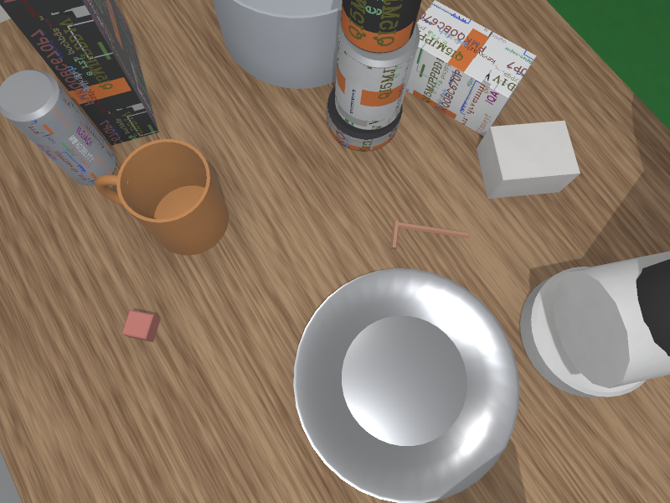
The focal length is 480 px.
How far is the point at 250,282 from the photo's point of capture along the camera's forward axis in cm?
50.9

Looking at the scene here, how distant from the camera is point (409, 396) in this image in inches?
18.75

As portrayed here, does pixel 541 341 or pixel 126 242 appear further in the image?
pixel 126 242

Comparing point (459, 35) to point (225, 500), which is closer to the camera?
point (225, 500)

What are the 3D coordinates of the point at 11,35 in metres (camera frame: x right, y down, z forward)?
(-0.397, -0.265, 0.592)

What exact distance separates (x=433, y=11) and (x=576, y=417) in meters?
0.450

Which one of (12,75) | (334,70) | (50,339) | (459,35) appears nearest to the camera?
(12,75)

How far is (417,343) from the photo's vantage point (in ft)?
1.615

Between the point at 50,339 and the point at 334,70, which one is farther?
the point at 334,70

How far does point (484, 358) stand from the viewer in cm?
48.3

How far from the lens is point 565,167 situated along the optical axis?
50.9cm

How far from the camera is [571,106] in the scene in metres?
0.590

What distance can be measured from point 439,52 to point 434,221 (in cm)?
18.0

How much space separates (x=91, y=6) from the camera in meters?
0.406

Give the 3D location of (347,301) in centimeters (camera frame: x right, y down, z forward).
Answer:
(1.2, 5.1, 49.2)

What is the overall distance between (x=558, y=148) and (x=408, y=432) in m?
0.333

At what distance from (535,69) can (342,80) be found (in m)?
0.284

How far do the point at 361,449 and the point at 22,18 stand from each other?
0.460 metres

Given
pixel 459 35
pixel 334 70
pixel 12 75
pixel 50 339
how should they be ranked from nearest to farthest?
pixel 12 75 → pixel 50 339 → pixel 459 35 → pixel 334 70

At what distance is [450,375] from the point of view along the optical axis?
1.588ft

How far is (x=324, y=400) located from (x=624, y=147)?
458 mm

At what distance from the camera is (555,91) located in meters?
0.596

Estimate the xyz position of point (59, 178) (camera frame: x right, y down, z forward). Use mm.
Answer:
(-307, -82, 538)
